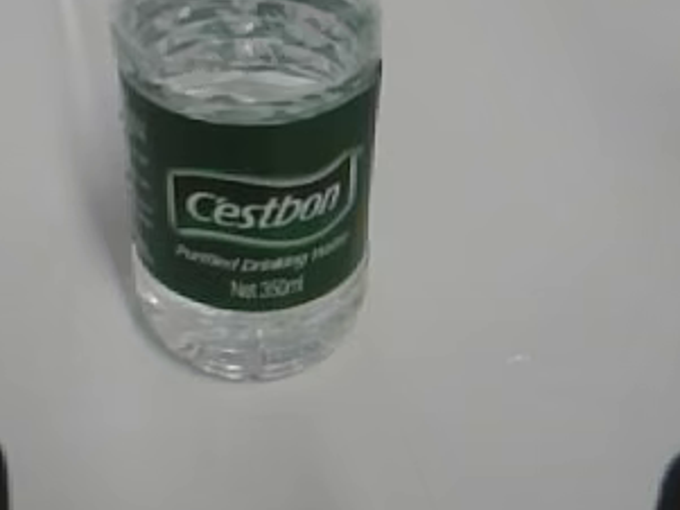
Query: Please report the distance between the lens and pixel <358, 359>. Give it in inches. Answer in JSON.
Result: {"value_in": 11.0}
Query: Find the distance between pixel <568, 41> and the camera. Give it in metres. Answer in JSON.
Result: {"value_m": 0.405}
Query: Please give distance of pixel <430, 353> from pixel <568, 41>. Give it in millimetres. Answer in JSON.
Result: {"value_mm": 171}
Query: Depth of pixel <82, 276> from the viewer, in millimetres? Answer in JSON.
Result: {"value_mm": 301}
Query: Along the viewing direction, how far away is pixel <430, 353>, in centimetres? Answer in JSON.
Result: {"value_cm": 28.2}
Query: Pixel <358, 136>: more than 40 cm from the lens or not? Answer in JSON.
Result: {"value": false}
